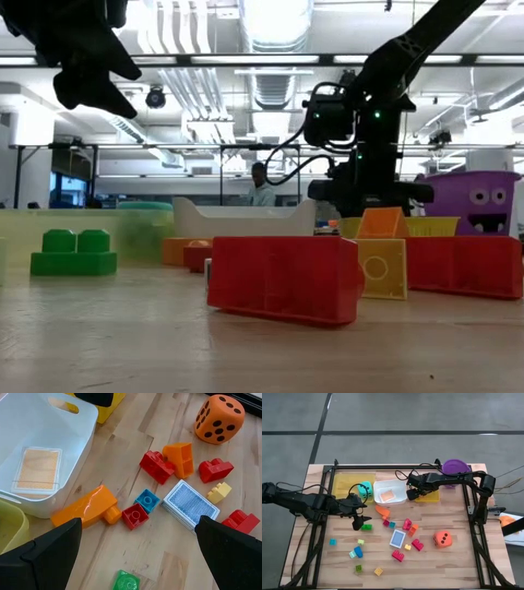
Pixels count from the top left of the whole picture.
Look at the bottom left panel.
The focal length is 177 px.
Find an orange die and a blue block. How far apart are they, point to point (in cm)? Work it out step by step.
Orange die: at (218, 418), depth ≈ 37.6 cm
Blue block: at (147, 498), depth ≈ 30.1 cm
Difference in the image plane ≈ 23.6 cm
Depth difference = 37.6 − 30.1 = 7.5 cm
Straight-line distance = √(difference in the image plane² + depth difference²) = √(23.6² + 7.5²) = 24.8 cm
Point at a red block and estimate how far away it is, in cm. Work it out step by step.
Position in the image: (135, 515)
Edge pixels: (124, 522), (144, 510)
Size in pixels = √((144 − 124)² + (522 − 510)²) = 23 px
Real size ≈ 3.8 cm
Distance = focal length × real size / size in pixels = 177 × 3.8 / 23 = 29.2 cm
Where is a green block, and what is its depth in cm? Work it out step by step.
Position in the image: (126, 581)
Edge pixels: (115, 579), (140, 579)
Size in pixels = 140 − 115 = 25 px
Real size ≈ 3.2 cm
Distance = focal length × real size / size in pixels = 177 × 3.2 / 25 = 22.7 cm
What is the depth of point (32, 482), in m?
0.269
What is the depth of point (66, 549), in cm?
8.5
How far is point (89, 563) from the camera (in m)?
0.253
